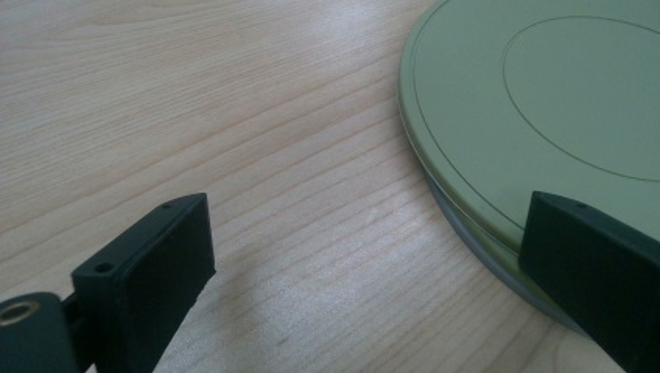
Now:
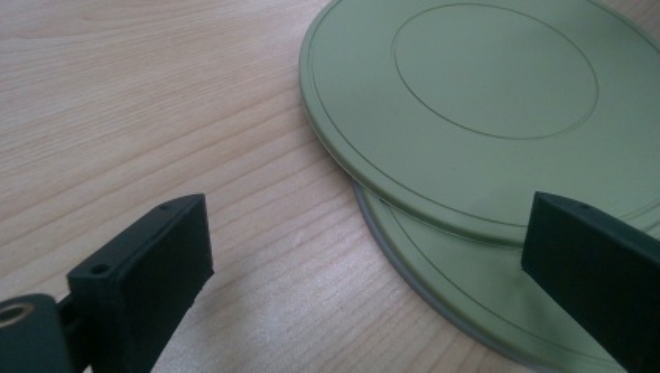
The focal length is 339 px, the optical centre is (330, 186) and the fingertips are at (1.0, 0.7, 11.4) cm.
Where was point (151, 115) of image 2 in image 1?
[222, 97]
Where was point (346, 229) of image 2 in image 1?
[417, 208]
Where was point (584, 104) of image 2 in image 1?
out of view
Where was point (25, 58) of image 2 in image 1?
[102, 43]
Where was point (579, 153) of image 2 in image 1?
out of view
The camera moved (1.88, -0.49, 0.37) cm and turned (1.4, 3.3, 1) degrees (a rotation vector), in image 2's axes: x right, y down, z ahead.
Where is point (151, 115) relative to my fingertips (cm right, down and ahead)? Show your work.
Match in image 1: (222, 97)
Lens distortion: small
Without the rotation = (222, 97) rotated by (-1.4, -3.3, -1) degrees = (199, 106)
Disparity in x = 199 − 151 = 48 px
Pixels from centre = 199 − 330 = -131 px
Depth = (focal length × move right − pixels from centre × move ahead) ÷ disparity = (339 × 1.88 − (-131) × 0.37) ÷ 48 = (637.32 − (-48.47)) ÷ 48 = 685.79 ÷ 48 = 14.3 cm
Right of the camera = (x − centre x) × depth ÷ focal length = (151 − 330) × 14.3 ÷ 339 = -7.6 cm
Down from the camera = (y − centre y) × depth ÷ focal length = (115 − 186) × 14.3 ÷ 339 = -3.0 cm
Offset = (right, down, depth) − fingertips = (-7.6, -3.0, 14.3) − (1.0, 0.7, 11.4) = (-8.6, -3.7, 2.9) cm
Would the fingertips close on that exact spot? no
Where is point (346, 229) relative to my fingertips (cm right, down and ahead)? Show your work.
Match in image 1: (417, 208)
Lens distortion: small
Without the rotation = (417, 208) rotated by (-1.4, -3.3, -1) degrees = (397, 215)
Disparity in x = 397 − 346 = 51 px
Pixels from centre = 397 − 330 = 67 px
Depth = (focal length × move right − pixels from centre × move ahead) ÷ disparity = (339 × 1.88 − 67 × 0.37) ÷ 51 = (637.32 − 24.79) ÷ 51 = 612.53 ÷ 51 = 12.0 cm
Right of the camera = (x − centre x) × depth ÷ focal length = (346 − 330) × 12.0 ÷ 339 = 0.6 cm
Down from the camera = (y − centre y) × depth ÷ focal length = (229 − 186) × 12.0 ÷ 339 = 1.5 cm
Offset = (right, down, depth) − fingertips = (0.6, 1.5, 12.0) − (1.0, 0.7, 11.4) = (-0.4, 0.8, 0.6) cm
Would the fingertips close on that exact spot? yes
